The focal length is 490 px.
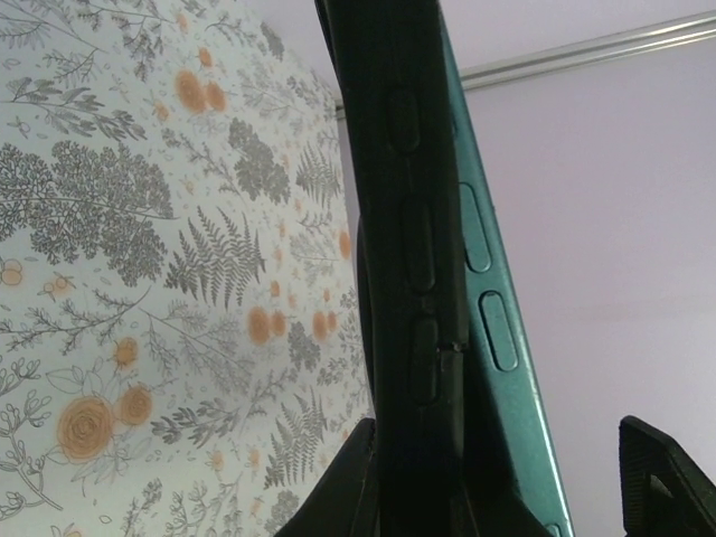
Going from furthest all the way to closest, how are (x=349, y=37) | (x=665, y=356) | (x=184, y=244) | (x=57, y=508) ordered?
(x=665, y=356), (x=184, y=244), (x=57, y=508), (x=349, y=37)

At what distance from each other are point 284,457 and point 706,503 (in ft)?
1.59

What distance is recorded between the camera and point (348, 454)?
0.07 m

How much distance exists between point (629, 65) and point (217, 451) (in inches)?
30.97

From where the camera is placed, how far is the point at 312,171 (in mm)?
709

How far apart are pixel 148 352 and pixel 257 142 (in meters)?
0.29

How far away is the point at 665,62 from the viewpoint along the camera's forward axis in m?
0.70

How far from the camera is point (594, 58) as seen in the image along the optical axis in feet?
2.42

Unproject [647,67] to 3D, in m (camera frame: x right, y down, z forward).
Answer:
(0.454, -0.316, 0.714)

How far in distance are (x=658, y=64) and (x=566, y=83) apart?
5.47 inches

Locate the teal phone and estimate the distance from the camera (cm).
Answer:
(488, 313), 6.8 cm

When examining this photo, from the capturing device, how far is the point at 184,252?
43.5 centimetres

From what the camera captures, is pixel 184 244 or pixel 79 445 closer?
pixel 79 445

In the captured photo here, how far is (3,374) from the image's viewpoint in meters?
0.29

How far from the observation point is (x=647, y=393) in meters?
0.69

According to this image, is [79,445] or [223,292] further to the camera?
[223,292]

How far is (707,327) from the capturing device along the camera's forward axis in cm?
66.9

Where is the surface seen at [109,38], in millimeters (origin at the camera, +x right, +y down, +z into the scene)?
(-191, -177, 390)
